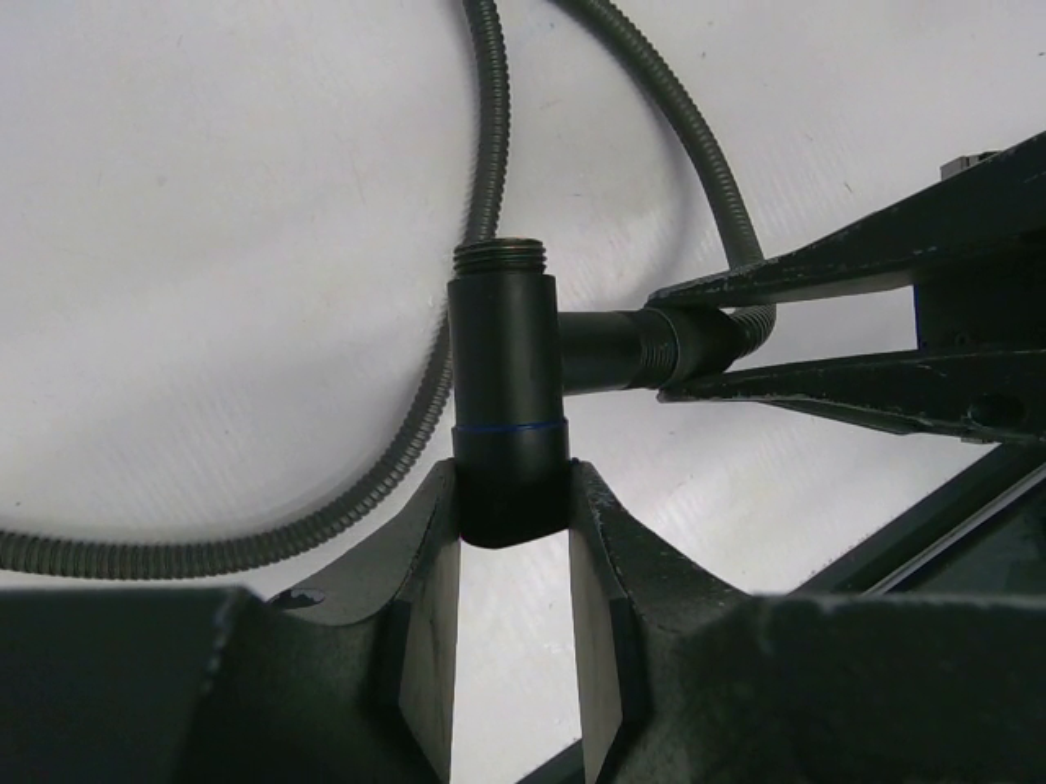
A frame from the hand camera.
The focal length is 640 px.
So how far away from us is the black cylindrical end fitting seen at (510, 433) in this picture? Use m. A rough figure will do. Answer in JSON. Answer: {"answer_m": 0.13}
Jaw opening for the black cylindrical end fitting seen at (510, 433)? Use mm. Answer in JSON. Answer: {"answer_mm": 21}
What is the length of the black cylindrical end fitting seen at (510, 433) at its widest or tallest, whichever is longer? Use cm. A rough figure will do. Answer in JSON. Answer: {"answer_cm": 6}
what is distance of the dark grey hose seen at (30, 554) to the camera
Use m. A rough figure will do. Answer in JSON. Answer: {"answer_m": 0.24}
